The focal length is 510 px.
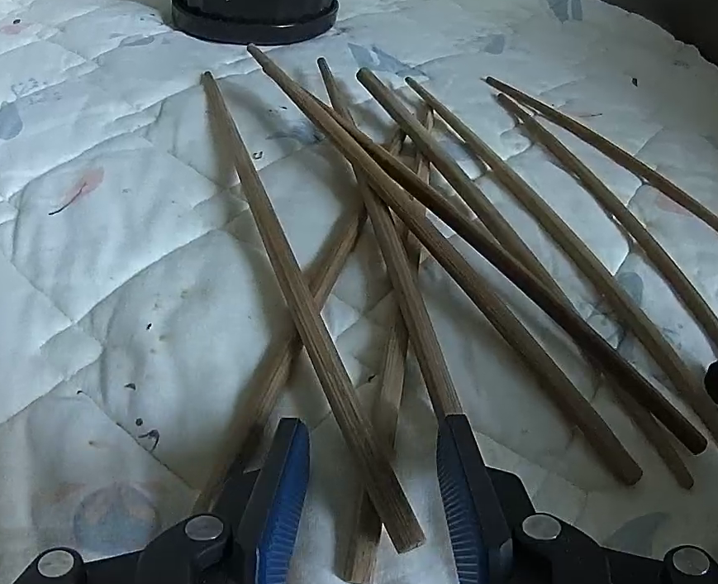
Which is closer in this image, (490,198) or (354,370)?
(354,370)

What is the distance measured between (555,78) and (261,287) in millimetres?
284

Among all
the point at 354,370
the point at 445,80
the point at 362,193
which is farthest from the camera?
the point at 445,80

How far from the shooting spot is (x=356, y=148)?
0.201m

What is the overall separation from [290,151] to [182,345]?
0.104 meters

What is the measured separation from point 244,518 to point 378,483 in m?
0.051

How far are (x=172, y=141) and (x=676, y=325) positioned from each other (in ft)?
0.755

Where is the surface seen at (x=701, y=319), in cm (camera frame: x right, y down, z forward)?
(15.1, 1.2, 18.8)

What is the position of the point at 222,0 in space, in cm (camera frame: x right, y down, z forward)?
(-8.3, -17.5, 26.2)

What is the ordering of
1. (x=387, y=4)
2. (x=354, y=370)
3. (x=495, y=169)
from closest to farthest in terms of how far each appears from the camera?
(x=354, y=370)
(x=495, y=169)
(x=387, y=4)

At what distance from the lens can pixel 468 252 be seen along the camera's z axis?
0.621 feet

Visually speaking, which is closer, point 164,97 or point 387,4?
point 164,97

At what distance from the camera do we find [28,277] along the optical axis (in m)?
0.147

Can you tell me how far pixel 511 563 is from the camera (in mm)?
68

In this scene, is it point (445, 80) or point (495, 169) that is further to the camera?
point (445, 80)

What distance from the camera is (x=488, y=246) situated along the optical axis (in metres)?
0.183

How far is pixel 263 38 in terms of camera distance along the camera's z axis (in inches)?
10.87

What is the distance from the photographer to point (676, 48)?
1.448 ft

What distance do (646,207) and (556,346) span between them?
12.9 centimetres

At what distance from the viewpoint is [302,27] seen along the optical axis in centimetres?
28.3

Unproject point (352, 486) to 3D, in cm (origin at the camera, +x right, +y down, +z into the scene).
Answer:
(-0.2, 5.1, 12.7)

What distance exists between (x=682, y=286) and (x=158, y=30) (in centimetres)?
33.0

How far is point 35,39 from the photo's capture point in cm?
25.6
